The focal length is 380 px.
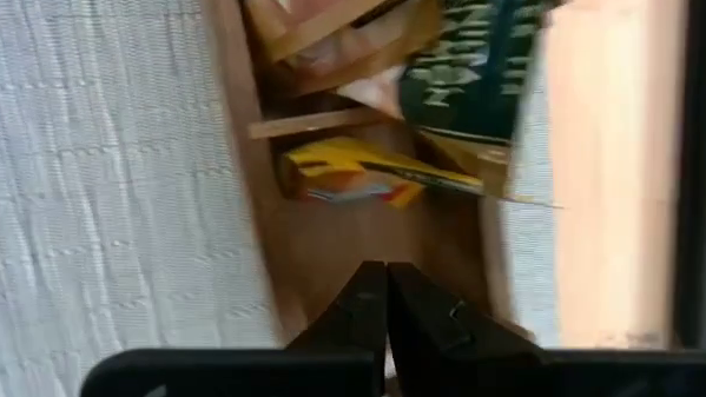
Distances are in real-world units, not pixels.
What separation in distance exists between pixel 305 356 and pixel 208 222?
11.8 centimetres

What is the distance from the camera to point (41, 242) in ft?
0.41

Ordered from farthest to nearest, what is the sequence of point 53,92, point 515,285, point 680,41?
point 680,41 > point 515,285 > point 53,92

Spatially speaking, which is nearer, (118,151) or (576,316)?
(118,151)

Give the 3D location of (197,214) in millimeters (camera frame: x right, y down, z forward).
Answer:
(-58, 6, 140)

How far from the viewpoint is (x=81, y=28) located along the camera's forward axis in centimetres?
12.4

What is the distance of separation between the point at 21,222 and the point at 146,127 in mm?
50

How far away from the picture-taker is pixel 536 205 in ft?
0.63

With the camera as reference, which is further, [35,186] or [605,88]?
[605,88]

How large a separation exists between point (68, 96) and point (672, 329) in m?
0.33

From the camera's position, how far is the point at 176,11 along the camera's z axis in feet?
0.43

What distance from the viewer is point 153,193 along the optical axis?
0.14 metres

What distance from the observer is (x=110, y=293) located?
13.3 centimetres

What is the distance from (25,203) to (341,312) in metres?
0.12

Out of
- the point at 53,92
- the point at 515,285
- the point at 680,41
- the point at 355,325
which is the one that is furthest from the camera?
the point at 680,41

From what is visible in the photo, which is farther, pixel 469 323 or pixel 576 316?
pixel 576 316

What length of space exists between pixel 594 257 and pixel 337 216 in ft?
0.50

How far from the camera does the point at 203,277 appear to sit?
0.14m

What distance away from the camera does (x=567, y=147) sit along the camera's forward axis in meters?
0.20

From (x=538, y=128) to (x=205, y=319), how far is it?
0.17 m

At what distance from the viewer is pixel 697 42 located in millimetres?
208

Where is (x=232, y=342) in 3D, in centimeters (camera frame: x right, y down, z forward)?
(-4.7, 5.7, 14.8)

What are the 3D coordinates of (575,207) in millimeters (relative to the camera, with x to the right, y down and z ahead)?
(116, 5, 200)
